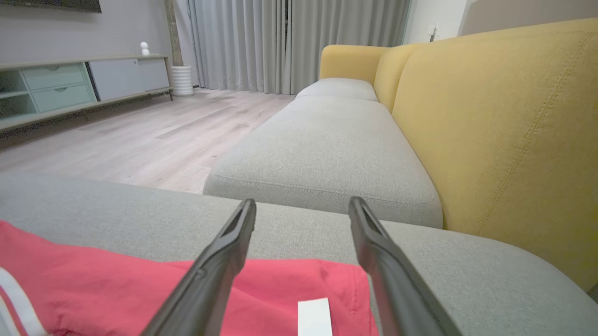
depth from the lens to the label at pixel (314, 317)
0.18m
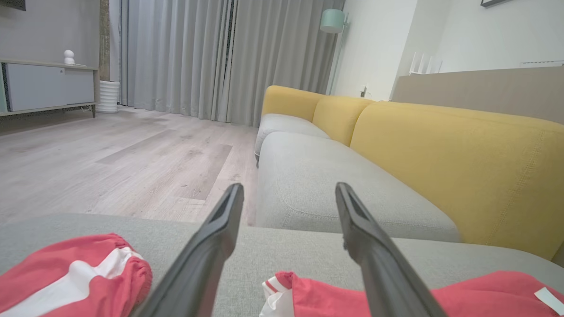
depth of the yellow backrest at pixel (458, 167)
0.73m
